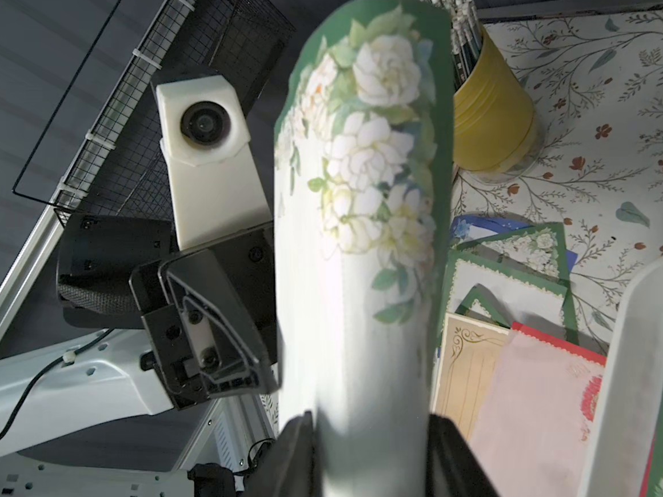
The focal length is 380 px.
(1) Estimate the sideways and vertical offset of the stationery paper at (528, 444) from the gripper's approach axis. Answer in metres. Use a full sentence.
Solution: The alignment correction needed for the stationery paper at (528, 444) in the end effector's frame is 0.13 metres to the right and 0.22 metres down.
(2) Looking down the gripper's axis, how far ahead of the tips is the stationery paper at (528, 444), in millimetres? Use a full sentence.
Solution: Along the gripper's pointing direction, the stationery paper at (528, 444) lies ahead of the fingertips by 154 millimetres.
